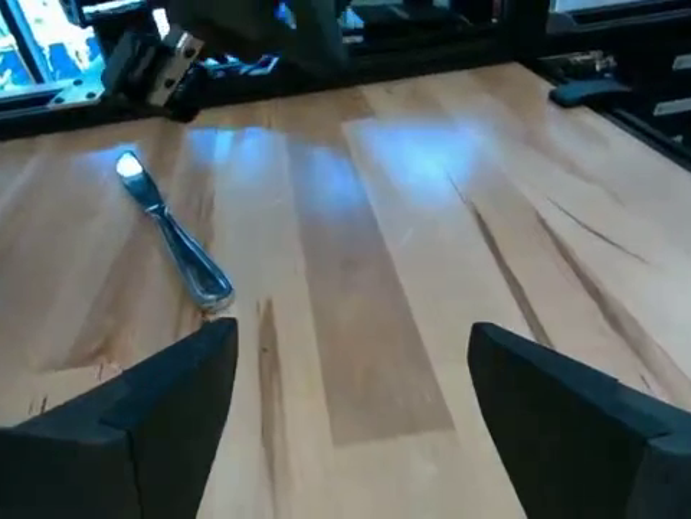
Query: What is the distance between the camera and the surface at 543,361? Reply in plain English.
Result: I'd say 8.4 centimeters.
Query: What depth does the camera see the surface at 85,154 at? Reply in plain English.
Result: 38.9 centimeters, roughly.
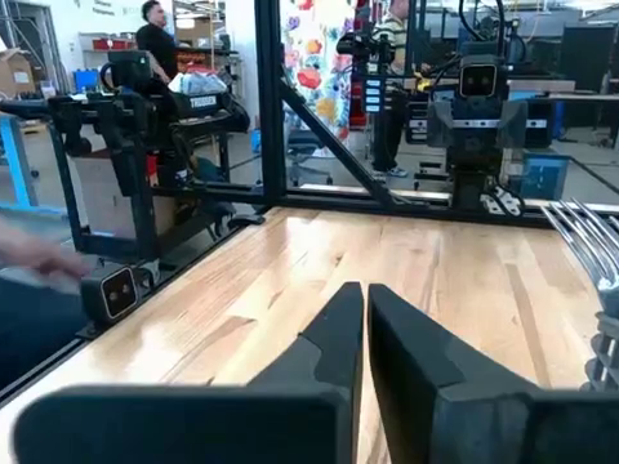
Query: What is the distance between the camera and the surface at 285,193? Reply in plain English.
Result: I'd say 82.3 centimeters.
Query: What depth does the camera see the surface at 195,237 at? Reply in plain English.
Result: 240.0 centimeters, roughly.
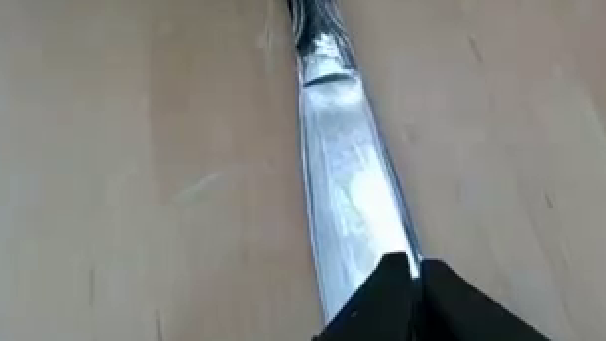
Query: What is the distance between the camera and the surface at 500,254? Reply in plain English.
Result: I'd say 9.3 centimeters.
Query: What depth does the camera see the surface at 88,298 at? Reply in plain English.
Result: 9.4 centimeters, roughly.
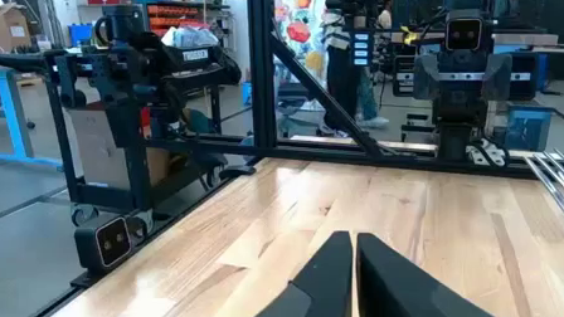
Query: What is the distance between the camera and the surface at 9,238? Reply in plain English.
Result: I'd say 212.9 centimeters.
Query: What depth does the camera see the surface at 477,181 at? Reply in plain English.
Result: 64.9 centimeters, roughly.
